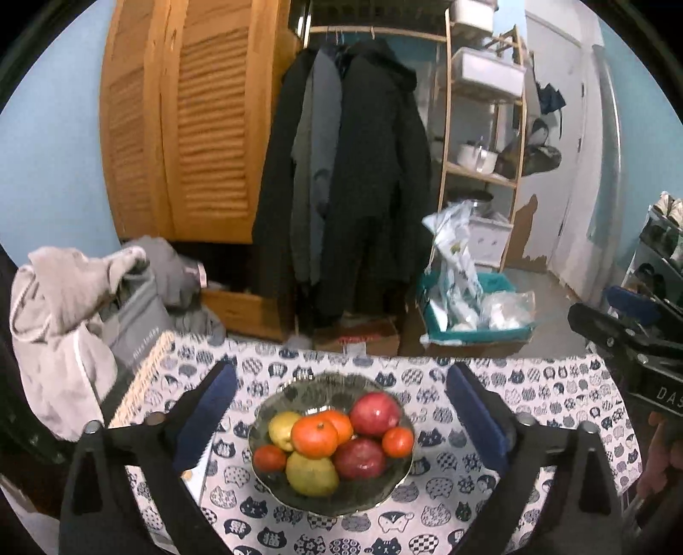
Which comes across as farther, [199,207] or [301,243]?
[199,207]

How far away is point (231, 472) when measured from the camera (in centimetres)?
30.8

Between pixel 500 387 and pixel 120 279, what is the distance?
35.96 inches

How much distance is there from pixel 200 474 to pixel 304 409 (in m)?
0.219

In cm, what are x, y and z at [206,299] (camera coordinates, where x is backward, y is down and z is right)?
(-92.1, 4.5, -51.2)

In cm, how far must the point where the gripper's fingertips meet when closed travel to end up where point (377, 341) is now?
73.4

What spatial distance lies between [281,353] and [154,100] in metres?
0.857

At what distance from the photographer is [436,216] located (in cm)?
57.8

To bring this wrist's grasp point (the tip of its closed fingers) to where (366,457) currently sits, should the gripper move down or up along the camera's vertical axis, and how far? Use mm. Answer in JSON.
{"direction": "down", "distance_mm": 192}

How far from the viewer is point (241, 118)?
556 mm

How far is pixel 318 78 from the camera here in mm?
487

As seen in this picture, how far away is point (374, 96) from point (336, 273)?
1.482 ft

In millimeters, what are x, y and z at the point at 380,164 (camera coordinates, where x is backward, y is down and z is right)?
(-555, -286, 94)

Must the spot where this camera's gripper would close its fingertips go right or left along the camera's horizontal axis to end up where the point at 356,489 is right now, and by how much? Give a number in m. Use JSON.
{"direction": "right", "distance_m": 0.025}

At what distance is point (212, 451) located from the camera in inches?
13.12

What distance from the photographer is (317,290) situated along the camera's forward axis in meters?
0.703

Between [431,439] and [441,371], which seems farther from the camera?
[441,371]

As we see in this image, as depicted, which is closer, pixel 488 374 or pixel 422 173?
pixel 488 374

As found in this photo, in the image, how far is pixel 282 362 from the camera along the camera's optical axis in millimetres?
482

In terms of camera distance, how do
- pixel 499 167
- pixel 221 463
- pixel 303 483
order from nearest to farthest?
pixel 303 483 → pixel 221 463 → pixel 499 167

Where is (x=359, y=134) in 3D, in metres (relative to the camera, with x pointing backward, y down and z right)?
(-0.521, -0.348, 0.044)

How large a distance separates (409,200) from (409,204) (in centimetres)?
1.1

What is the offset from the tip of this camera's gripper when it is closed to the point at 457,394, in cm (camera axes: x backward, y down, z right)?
(3.4, 1.0, 5.0)

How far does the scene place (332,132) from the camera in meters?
0.526

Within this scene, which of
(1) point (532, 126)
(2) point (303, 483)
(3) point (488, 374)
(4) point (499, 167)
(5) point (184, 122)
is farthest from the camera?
(4) point (499, 167)

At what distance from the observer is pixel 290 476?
283 mm

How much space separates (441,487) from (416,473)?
47mm
